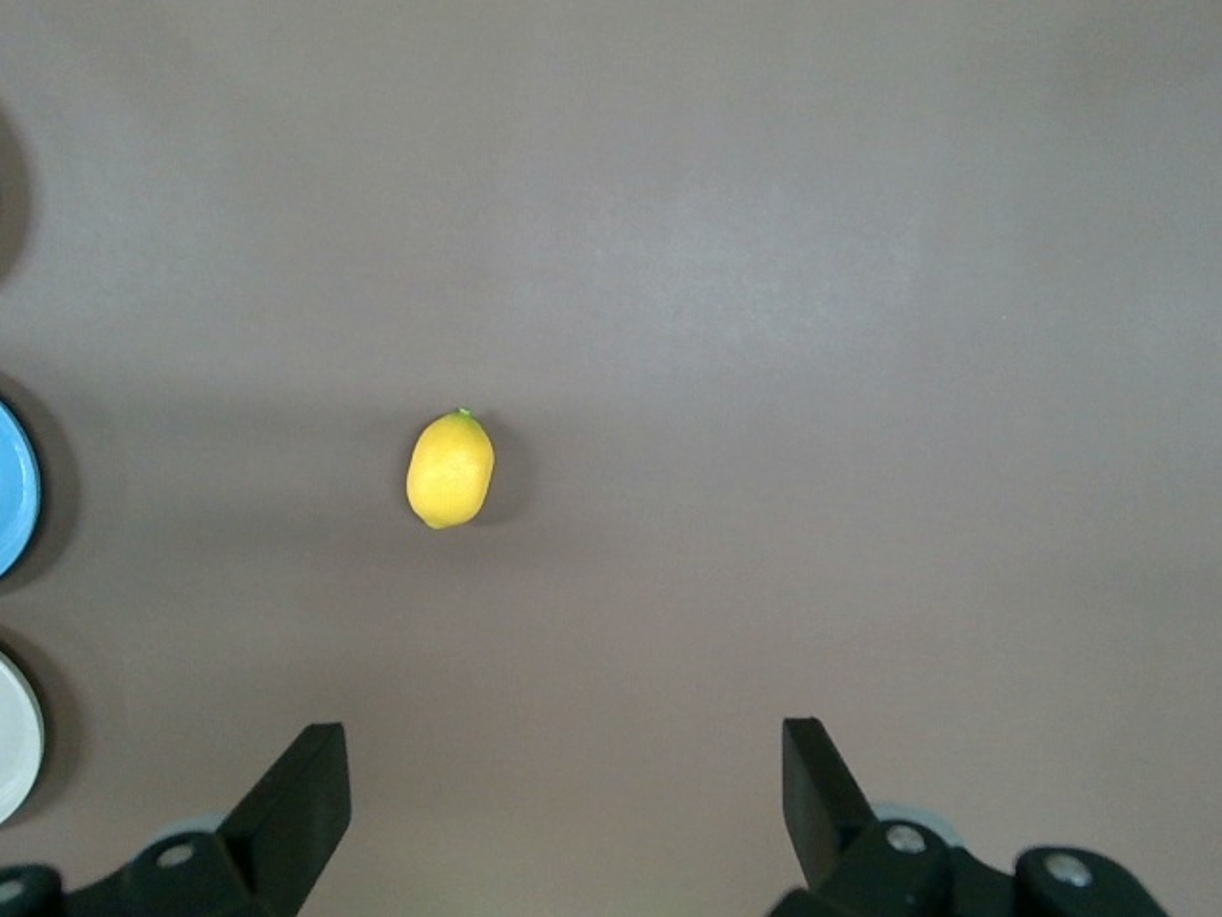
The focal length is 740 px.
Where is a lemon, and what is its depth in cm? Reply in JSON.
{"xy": [451, 457], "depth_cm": 53.8}
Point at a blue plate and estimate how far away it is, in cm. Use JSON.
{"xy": [20, 467], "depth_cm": 57.6}
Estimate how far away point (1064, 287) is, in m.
0.582
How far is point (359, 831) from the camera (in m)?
0.655
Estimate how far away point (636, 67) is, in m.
0.547
